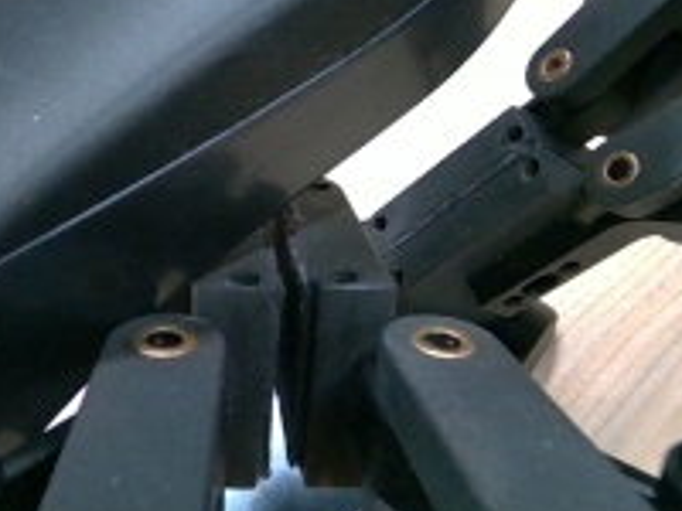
Query: For this photo, is the surface at <363, 328> or the surface at <462, 124> closer to the camera?
Result: the surface at <363, 328>
Query: what is distance between the surface at <209, 277> and the surface at <407, 137>
Result: about 12.7 centimeters
Query: Depth reading at the surface at <209, 277>?
Result: about 8.4 centimeters
Query: From the camera, how far is the surface at <407, 137>?
Result: about 20.3 centimeters
Query: What's the distance to the surface at <520, 437> from the camera position?
Result: about 6.5 centimeters
Query: How far is the surface at <18, 11> from me, looking through this camera?
Result: about 7.7 centimeters
Query: Tell me how far it is between the surface at <363, 328> and the surface at <462, 124>.
Result: about 13.3 centimeters
Query: What's the depth of the surface at <363, 345> in this frame?
Result: about 8.4 centimeters
